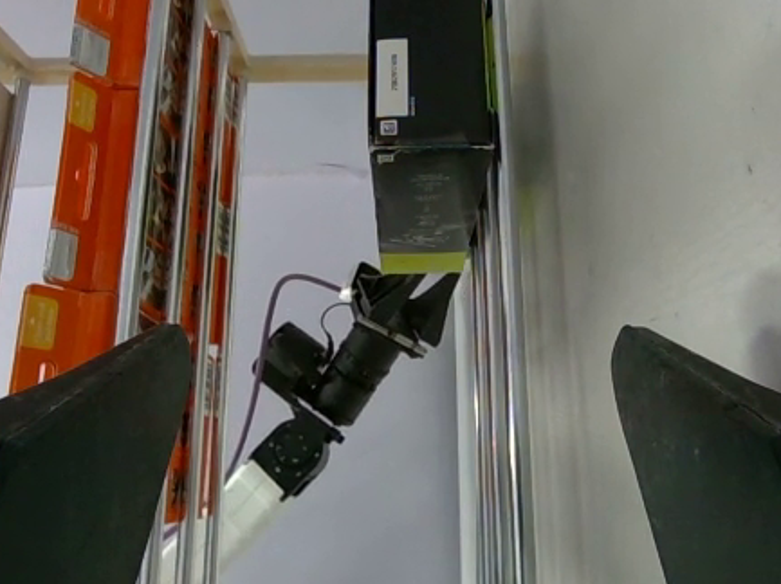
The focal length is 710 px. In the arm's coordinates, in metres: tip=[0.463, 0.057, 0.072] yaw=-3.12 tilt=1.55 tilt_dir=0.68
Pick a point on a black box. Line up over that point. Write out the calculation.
Black box: pixel (431, 107)
Where the gripper would land: (727, 320)
Error right in the picture ≈ -0.084 m
Error up in the picture ≈ -0.163 m, after correcting for the viewing angle (in raw pixels, the point is above the landing spot)
Picture right, in the arm's axes = (cos(yaw), sin(yaw)) = (cos(-3.12), sin(-3.12)) = (-1.000, -0.022)
Picture up, in the arm's axes = (-sin(yaw), cos(yaw)) = (0.022, -1.000)
Move = error right · picture right + error up · picture up = -0.084 · (-1.000, -0.022) + (-0.163) · (0.022, -1.000) = (0.080, 0.165) m
New position = tip + move = (0.463, 0.057) + (0.080, 0.165) = (0.543, 0.222) m
Distance to move = √(0.080² + 0.165²) = 0.183 m
Lined up before the move (within 0.02 m)? 0.183 ≥ 0.02, so no
